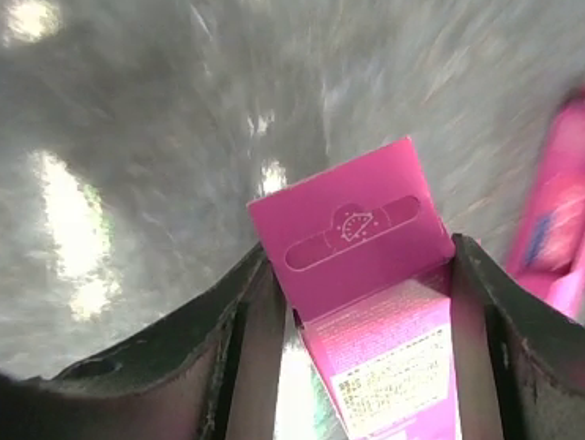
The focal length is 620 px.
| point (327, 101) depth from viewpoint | 24.0 centimetres |
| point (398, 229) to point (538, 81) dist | 23.4 centimetres |
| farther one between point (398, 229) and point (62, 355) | Point (62, 355) |
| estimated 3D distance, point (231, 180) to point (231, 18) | 5.7 centimetres |
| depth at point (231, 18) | 20.2 centimetres |
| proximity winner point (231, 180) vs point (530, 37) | Point (231, 180) |
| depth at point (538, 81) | 32.9 centimetres |
